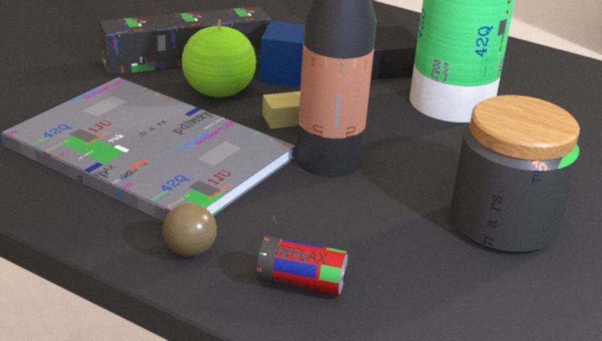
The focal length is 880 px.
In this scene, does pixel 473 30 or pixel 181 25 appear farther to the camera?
pixel 181 25

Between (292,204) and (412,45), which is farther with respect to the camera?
(412,45)

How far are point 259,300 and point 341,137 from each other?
7.44 inches

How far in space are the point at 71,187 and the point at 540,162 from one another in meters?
0.384

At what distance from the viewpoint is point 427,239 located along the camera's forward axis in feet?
2.331

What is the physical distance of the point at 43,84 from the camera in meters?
0.904

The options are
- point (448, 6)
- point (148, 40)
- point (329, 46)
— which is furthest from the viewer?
point (148, 40)

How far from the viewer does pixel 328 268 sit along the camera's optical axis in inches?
24.60

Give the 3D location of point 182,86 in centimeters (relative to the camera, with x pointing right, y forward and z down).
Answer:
(-12.4, 91.8, -8.8)

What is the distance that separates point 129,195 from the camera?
28.38 inches

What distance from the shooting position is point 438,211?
2.446ft

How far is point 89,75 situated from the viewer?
3.042ft

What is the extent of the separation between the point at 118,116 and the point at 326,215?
23.2 centimetres

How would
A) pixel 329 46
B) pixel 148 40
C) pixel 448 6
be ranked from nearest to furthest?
pixel 329 46 < pixel 448 6 < pixel 148 40

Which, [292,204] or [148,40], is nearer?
[292,204]

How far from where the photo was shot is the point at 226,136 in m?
0.806

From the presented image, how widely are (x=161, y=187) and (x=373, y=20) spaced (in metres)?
0.222

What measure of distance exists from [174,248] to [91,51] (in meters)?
0.401

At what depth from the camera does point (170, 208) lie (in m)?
0.702

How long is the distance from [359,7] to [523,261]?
9.47 inches

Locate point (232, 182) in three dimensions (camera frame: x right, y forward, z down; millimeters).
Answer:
(-58, 740, 10)

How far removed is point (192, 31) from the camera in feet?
3.084

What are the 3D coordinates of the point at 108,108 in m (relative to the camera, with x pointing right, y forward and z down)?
(-0.184, 0.839, -0.059)
